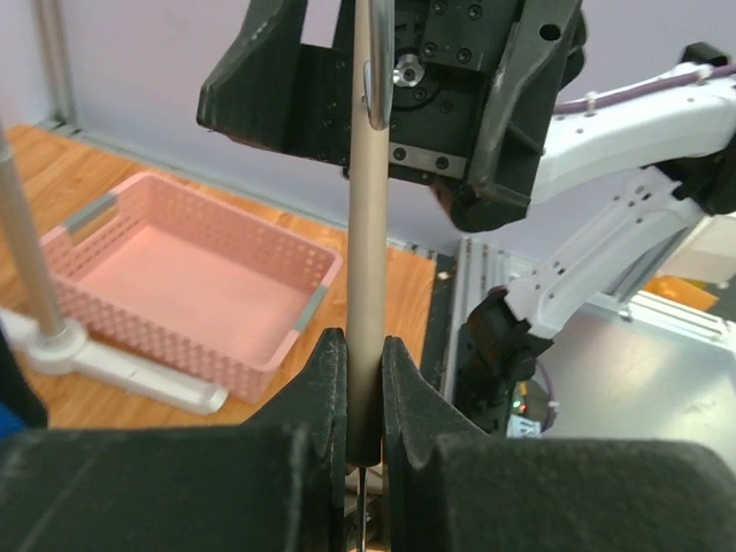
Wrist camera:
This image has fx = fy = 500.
Query: Is it the case that the pink basket at 188,276 is closer to the camera than the spot at pixel 188,395? Return a boolean.
Result: False
Query: Is it the case that the spot at pixel 538,246 is closer to the camera than the spot at pixel 521,87? Return a boolean.
Result: False
Query: Is it the case that the spot at pixel 466,518 is closer to the camera than the spot at pixel 308,63? Return a boolean.
Result: True
Query: Is it the case that the spot at pixel 244,346 is closer to the camera than the spot at pixel 359,353? Return a boolean.
Result: False
Query: Length of the straight line joining the pink basket at 188,276 and the spot at pixel 244,346? Round it.
Result: 13 cm
